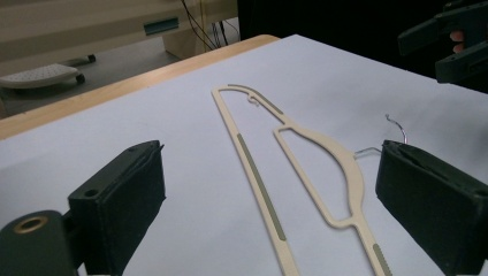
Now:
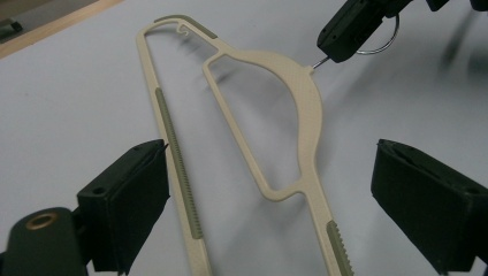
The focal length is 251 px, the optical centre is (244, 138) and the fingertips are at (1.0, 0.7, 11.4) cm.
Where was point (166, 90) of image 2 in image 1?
[244, 136]
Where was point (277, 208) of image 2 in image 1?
[338, 233]
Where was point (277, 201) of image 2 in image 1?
[337, 228]
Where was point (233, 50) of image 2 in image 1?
[296, 126]
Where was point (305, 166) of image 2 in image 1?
[355, 209]
